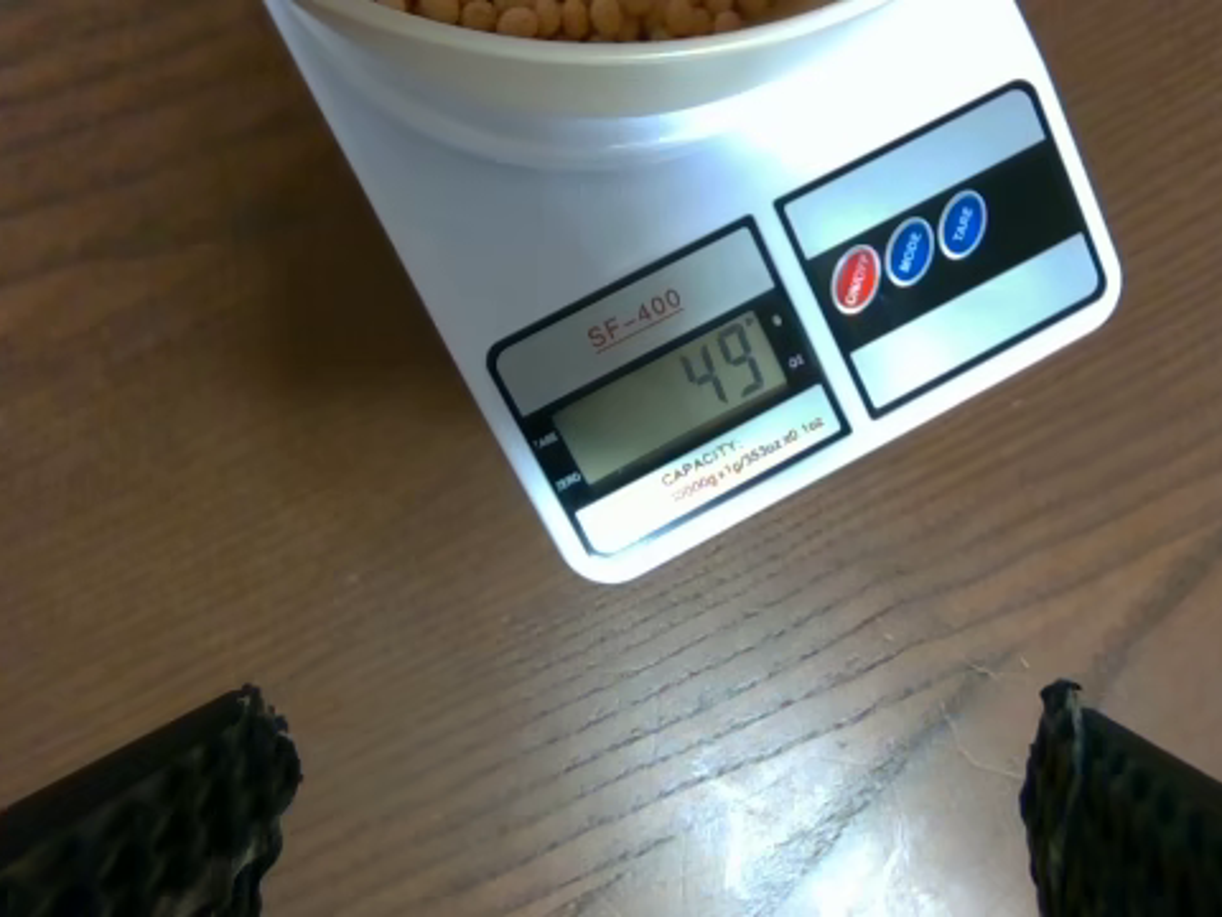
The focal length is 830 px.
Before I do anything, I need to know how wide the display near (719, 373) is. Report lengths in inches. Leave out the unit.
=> 0.7
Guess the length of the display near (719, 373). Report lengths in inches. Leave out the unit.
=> 2.0
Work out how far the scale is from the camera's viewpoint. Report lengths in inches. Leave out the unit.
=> 7.3
